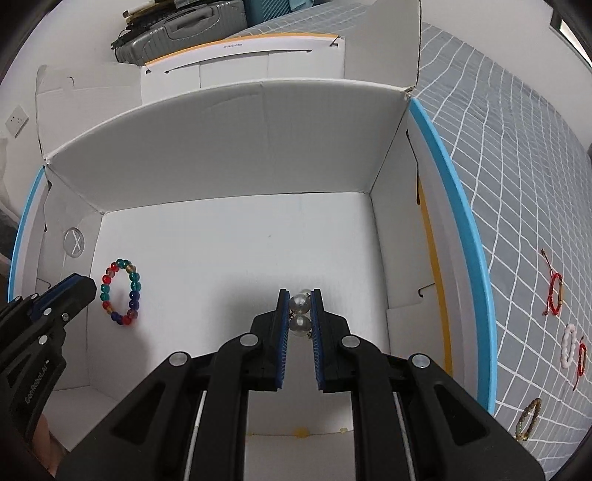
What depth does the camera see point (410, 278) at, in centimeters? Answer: It's 13.7 cm away.
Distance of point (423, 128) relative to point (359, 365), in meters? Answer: About 0.121 m.
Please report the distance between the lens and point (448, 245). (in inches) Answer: The depth is 3.6 in.
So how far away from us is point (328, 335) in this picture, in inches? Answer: Somewhere near 3.2 in.
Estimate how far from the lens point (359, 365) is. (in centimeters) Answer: 6.2 cm.
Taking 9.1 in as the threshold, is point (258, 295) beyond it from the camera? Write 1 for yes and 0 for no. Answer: 0
